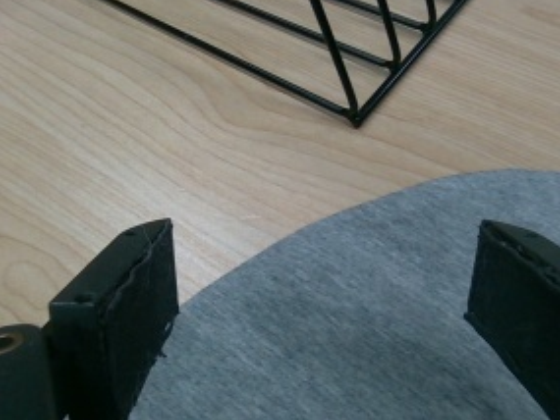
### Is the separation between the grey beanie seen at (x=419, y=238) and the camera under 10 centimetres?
nope

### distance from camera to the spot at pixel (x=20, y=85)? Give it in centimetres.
Estimated at 20.1 centimetres.

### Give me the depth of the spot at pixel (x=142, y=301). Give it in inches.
Around 3.0 inches.

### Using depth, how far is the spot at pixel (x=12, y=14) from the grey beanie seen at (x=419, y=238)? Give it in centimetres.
24.0 centimetres or so.

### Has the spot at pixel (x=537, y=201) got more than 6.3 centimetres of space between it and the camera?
yep

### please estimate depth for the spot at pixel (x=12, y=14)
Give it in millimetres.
232 millimetres, roughly.

